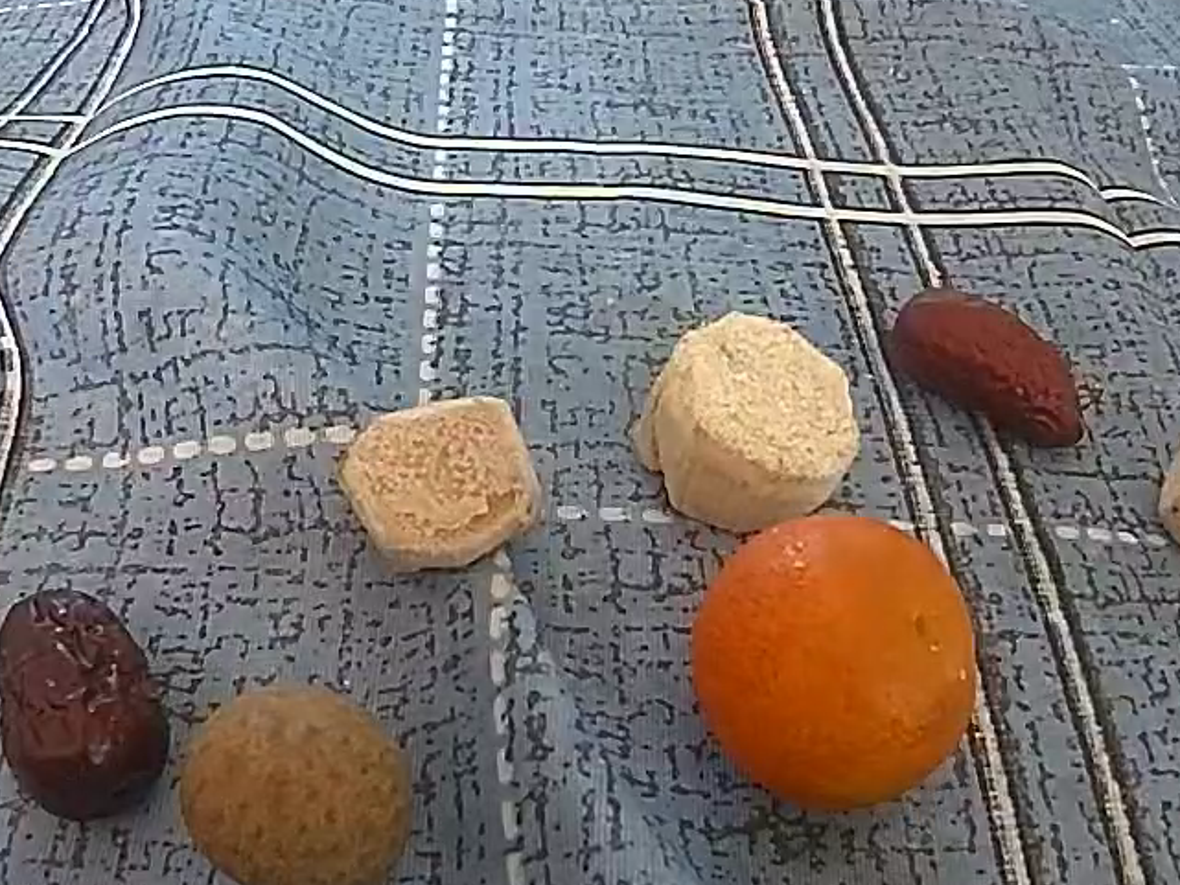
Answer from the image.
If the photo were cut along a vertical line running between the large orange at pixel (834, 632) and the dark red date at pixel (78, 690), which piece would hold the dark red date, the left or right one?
left

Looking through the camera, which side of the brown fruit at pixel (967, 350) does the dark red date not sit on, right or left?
right

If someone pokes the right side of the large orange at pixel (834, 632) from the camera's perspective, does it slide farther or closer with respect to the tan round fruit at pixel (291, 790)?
closer

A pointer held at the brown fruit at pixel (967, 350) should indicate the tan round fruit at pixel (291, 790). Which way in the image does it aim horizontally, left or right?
left

